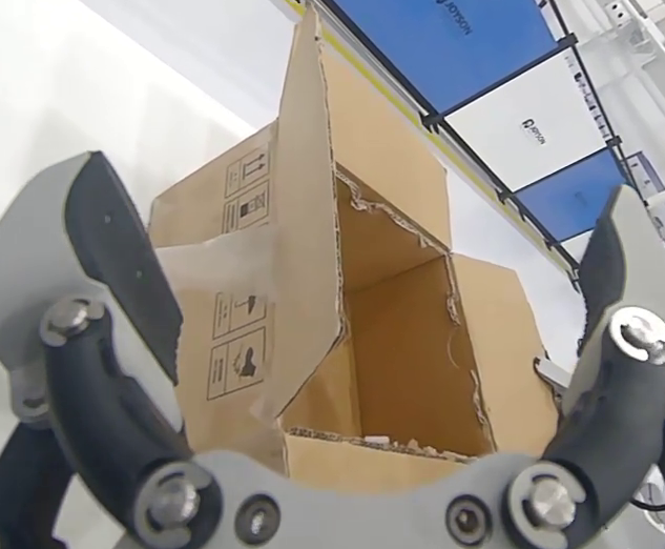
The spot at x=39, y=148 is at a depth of 404 mm.
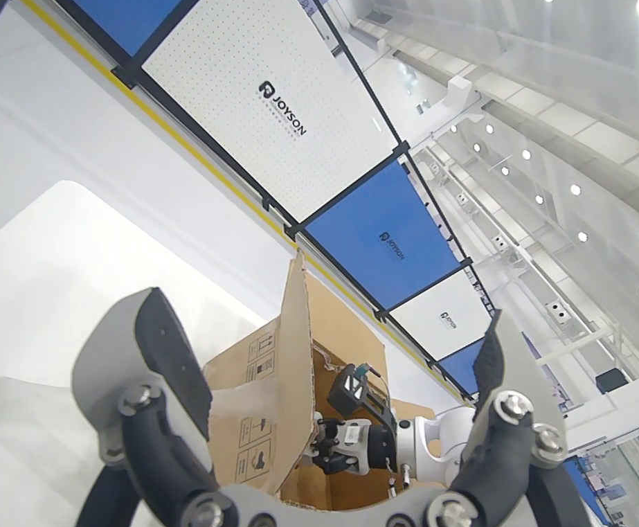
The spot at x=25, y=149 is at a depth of 1226 mm.
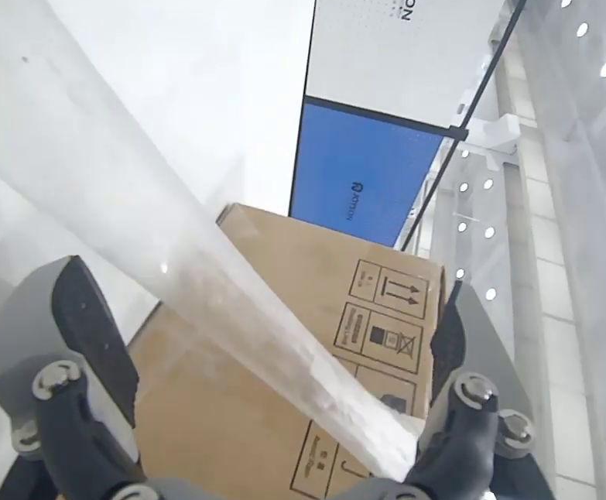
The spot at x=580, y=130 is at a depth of 5917 mm.
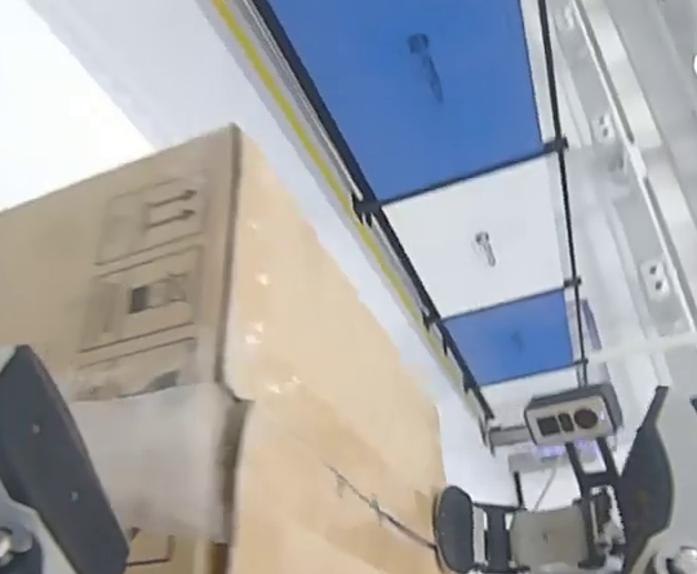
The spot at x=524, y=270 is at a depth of 3793 mm.
